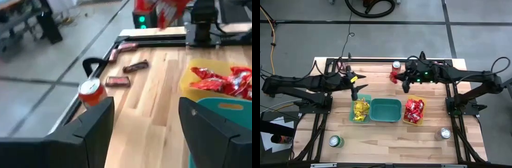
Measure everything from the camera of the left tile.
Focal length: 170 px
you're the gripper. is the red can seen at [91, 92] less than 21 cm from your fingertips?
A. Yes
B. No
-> B
